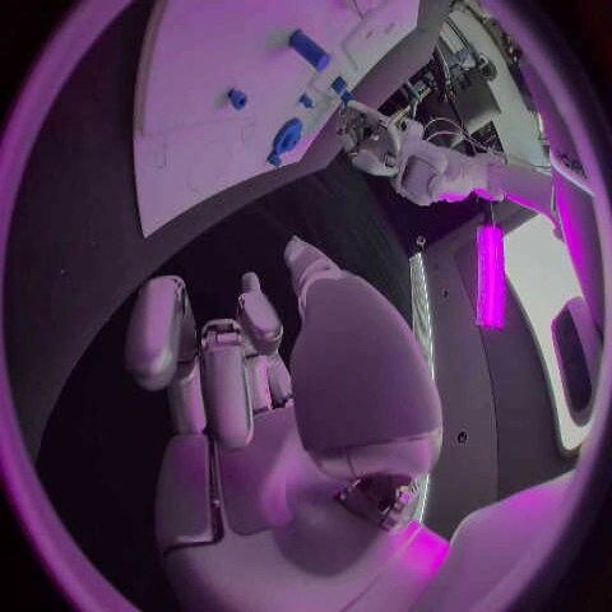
Checking the point at <413, 235> against the point at <264, 176>, the farther from the camera turns out to be the point at <413, 235>.
The estimated depth of the point at <435, 246> from the camera is 7.6 feet.
In this image, the depth of the point at <450, 230> is roughly 7.1 feet.
The distance from the point at <264, 176> to the point at <436, 227> is 10.3 feet.
The camera is separated from the point at <256, 145> by 0.7 feet.
Of the two, the point at <198, 198> and the point at <436, 227>, the farther is the point at <436, 227>.
